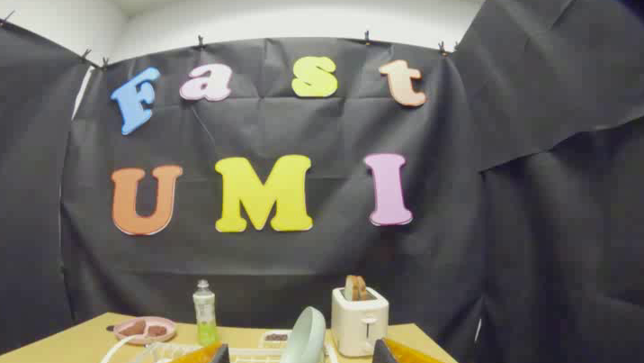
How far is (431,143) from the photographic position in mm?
1128

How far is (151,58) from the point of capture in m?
1.156

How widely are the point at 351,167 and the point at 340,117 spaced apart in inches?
10.01

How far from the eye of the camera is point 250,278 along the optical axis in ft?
3.095

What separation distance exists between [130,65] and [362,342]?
1.669 m

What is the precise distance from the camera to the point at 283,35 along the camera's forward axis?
124.9cm

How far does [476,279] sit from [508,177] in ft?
1.551

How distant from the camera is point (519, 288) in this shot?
75.3 centimetres

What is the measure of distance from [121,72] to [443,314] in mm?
1949

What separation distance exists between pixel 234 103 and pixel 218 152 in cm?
25.9

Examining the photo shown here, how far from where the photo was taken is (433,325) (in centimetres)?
93.3

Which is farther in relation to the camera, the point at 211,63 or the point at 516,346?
the point at 211,63

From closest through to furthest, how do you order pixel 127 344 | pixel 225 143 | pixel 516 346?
1. pixel 127 344
2. pixel 516 346
3. pixel 225 143

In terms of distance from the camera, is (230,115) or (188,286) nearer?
(188,286)

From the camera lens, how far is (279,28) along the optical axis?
1264 millimetres

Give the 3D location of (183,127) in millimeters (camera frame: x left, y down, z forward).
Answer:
(558, -278, 1081)

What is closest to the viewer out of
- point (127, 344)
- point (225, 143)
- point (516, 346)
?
point (127, 344)

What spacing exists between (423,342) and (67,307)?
4.478 ft

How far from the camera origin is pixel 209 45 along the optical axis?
3.948 feet

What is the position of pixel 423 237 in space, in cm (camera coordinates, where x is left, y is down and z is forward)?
(-39.0, 23.0, 104.2)

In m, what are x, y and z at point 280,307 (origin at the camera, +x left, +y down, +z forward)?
(0.145, 0.503, 0.921)

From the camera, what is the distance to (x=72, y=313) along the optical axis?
0.751 meters
